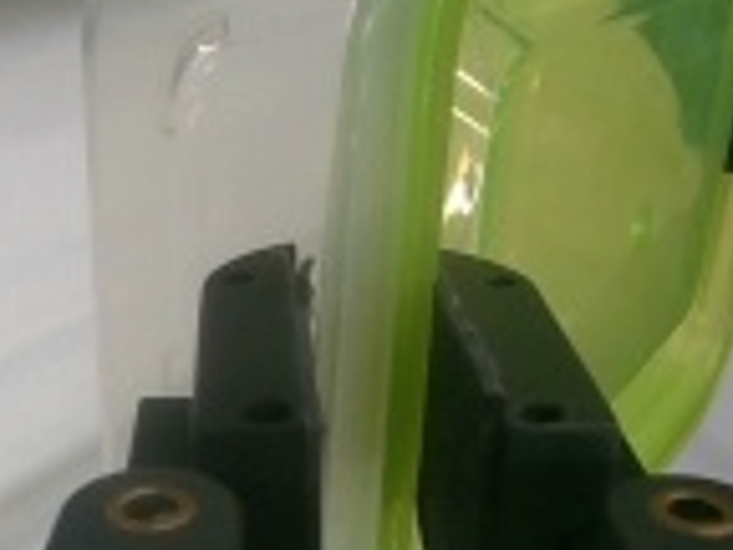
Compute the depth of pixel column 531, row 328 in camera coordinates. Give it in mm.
100 mm

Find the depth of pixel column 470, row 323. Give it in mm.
100 mm

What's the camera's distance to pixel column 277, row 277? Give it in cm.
11.4 cm

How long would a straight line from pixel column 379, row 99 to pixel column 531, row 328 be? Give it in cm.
2.4 cm

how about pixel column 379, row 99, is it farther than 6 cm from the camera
Yes

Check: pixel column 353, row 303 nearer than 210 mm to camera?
Yes

